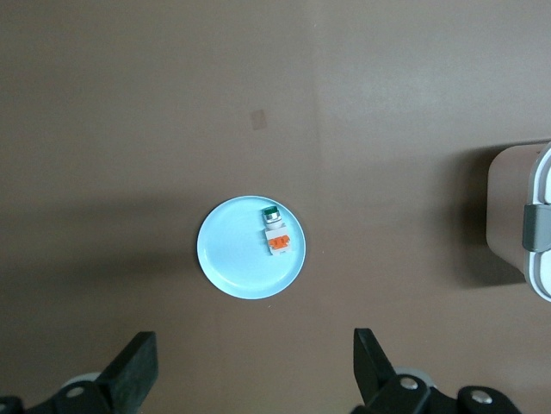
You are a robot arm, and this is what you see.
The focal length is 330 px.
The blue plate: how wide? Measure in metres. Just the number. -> 0.184
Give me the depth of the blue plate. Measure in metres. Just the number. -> 0.586
